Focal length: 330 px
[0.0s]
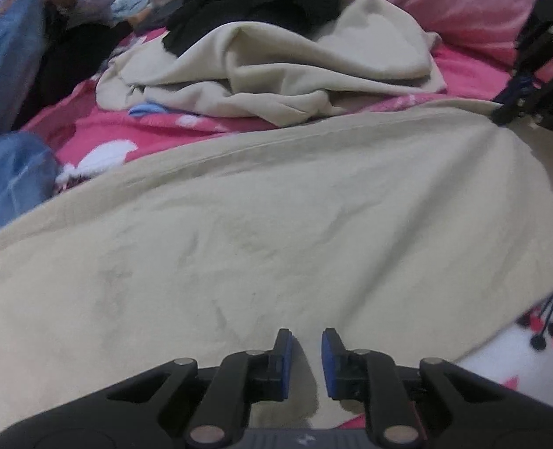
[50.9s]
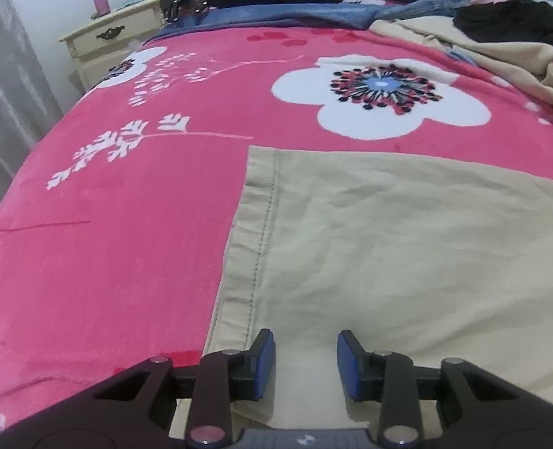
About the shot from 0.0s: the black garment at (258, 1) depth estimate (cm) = 25.6
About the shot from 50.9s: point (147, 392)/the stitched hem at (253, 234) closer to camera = point (147, 392)
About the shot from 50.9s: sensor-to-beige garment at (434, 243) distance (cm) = 16.6
